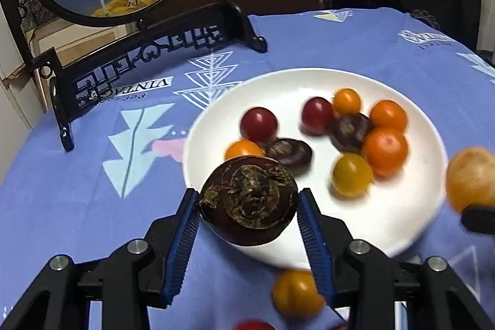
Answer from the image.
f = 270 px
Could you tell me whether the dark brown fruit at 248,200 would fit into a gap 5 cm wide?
Yes
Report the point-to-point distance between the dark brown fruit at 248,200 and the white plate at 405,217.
Approx. 16.2 cm
